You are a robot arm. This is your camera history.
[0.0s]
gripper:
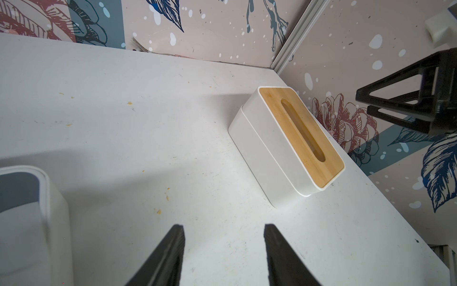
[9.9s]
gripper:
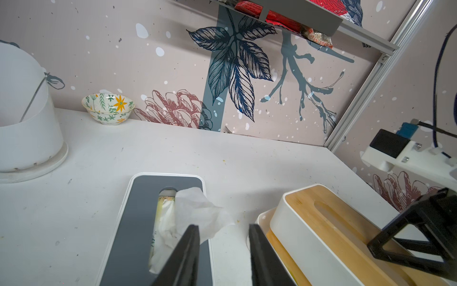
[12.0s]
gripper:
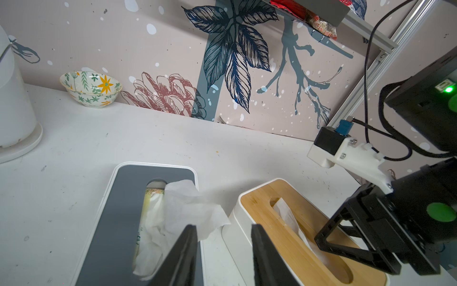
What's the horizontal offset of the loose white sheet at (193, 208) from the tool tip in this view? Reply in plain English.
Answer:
Seen from the wrist camera, the loose white sheet at (193, 208) is offset from the fingertips by 0.038 m left.
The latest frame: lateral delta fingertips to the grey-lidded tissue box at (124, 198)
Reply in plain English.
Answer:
To be in line with the grey-lidded tissue box at (124, 198), the fingertips should slide 0.132 m left.
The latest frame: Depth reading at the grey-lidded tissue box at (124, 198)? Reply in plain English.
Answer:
The grey-lidded tissue box at (124, 198) has a depth from the camera of 0.208 m.
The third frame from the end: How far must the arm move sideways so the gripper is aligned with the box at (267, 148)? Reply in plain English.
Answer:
With respect to the gripper tips, the lateral displacement of the box at (267, 148) is 0.068 m right.
